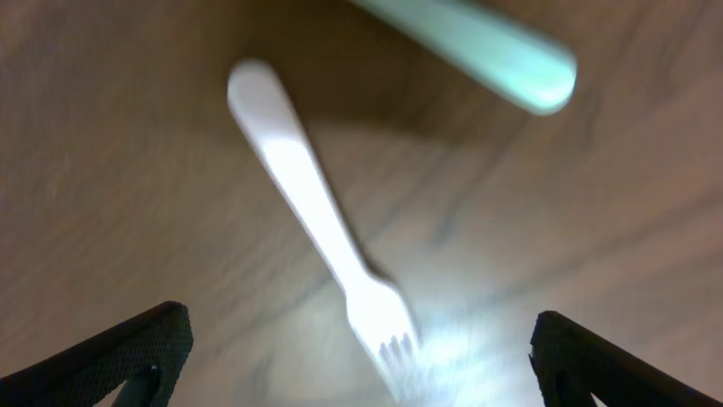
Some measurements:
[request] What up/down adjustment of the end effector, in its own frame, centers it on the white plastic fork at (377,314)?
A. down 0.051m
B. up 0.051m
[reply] A
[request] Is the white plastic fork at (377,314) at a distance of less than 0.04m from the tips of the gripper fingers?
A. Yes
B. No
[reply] B
